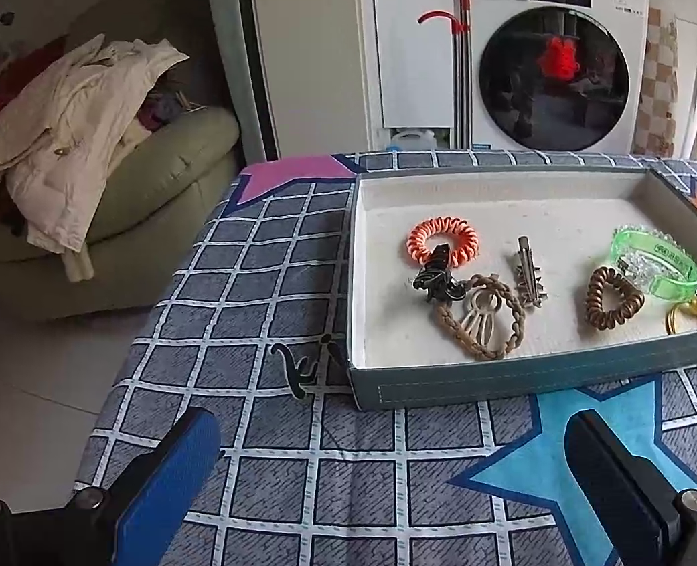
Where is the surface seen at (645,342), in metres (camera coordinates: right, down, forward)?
(0.148, 0.029, 0.167)

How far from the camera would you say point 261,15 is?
33.56 inches

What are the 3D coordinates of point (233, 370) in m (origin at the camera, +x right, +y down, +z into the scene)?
(-0.072, 0.054, 0.245)

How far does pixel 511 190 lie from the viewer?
34.3 cm

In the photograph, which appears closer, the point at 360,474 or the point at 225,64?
the point at 360,474

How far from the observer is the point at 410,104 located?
4.082 feet

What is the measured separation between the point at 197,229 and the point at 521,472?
0.886 m

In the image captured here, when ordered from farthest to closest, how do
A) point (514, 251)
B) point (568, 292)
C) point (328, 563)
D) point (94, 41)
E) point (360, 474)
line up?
point (94, 41) → point (514, 251) → point (568, 292) → point (360, 474) → point (328, 563)

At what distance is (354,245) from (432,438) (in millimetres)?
133

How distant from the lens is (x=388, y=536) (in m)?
0.154

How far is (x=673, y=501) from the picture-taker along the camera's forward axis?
0.055 meters

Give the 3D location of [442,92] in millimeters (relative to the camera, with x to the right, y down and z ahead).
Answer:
(288, -609, 1194)

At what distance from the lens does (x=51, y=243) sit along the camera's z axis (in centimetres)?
77.5

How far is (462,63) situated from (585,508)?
1.059 m

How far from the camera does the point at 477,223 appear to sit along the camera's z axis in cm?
32.4

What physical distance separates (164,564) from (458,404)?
6.84 inches

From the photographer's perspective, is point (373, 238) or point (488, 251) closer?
point (488, 251)

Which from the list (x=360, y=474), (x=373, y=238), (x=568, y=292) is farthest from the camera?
(x=373, y=238)

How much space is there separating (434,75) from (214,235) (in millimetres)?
1072

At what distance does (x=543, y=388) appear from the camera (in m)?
0.192

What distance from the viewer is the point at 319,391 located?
22.0 centimetres

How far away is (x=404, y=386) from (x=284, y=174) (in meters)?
0.332

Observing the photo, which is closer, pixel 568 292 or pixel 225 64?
pixel 568 292
